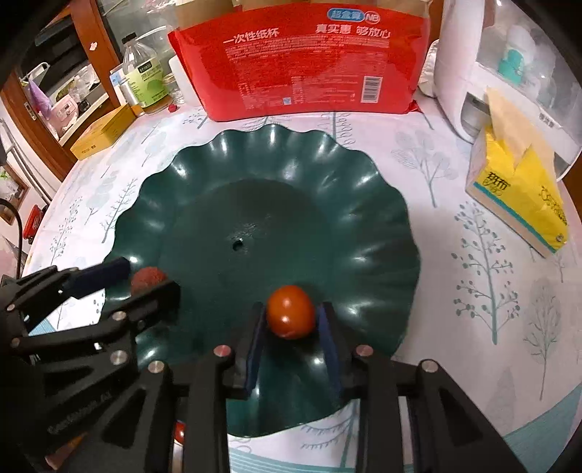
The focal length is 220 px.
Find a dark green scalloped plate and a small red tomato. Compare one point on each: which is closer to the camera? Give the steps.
Dark green scalloped plate: at (245, 215), depth ≈ 16.8 cm
Small red tomato: at (290, 307), depth ≈ 11.1 cm
Comparison: 11.1 < 16.8
Answer: small red tomato
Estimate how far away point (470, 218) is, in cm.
15.3
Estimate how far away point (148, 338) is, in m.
0.127
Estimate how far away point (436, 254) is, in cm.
14.5
